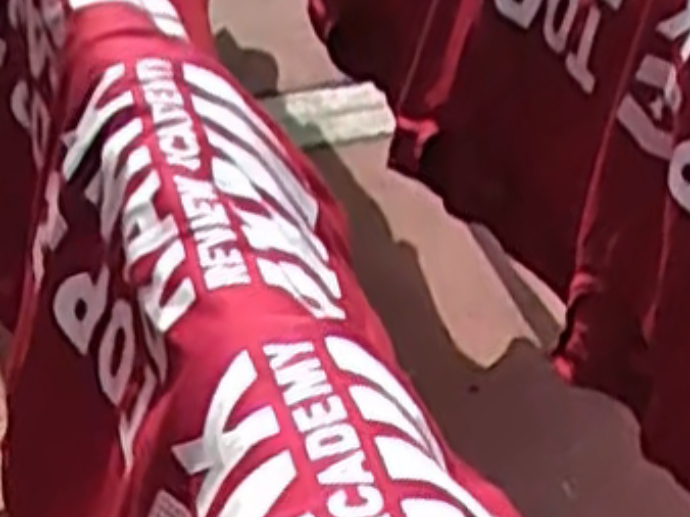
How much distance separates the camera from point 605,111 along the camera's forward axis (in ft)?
3.539

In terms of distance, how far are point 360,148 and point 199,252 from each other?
132.0 cm

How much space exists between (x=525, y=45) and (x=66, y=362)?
53.8 cm

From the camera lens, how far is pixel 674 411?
101.1 centimetres

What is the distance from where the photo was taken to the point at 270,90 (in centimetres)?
232.8

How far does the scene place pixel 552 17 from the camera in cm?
115.3

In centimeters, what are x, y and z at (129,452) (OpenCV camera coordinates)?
(-12.1, 10.9, 76.6)

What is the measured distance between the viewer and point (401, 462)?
23.56 inches

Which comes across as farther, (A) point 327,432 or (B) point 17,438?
(B) point 17,438

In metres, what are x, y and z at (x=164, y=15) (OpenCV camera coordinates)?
(-0.128, -0.172, 0.964)

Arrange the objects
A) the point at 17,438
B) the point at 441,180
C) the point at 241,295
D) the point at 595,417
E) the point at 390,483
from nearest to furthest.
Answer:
the point at 390,483
the point at 241,295
the point at 17,438
the point at 441,180
the point at 595,417

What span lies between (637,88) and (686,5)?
7.5 cm

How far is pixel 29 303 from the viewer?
906 mm

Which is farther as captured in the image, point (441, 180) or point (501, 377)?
point (501, 377)

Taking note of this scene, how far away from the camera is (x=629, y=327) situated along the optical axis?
3.423 feet

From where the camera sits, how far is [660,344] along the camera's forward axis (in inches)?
39.96

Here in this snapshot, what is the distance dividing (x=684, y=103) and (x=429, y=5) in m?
0.408

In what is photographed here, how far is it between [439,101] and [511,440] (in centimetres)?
49.1

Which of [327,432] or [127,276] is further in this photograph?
[127,276]

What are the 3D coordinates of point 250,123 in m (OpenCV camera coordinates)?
(-0.062, -0.089, 0.894)

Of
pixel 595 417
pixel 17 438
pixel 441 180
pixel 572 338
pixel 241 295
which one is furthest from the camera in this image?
pixel 595 417

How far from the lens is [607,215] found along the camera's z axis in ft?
3.481

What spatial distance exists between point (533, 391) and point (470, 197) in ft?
1.267
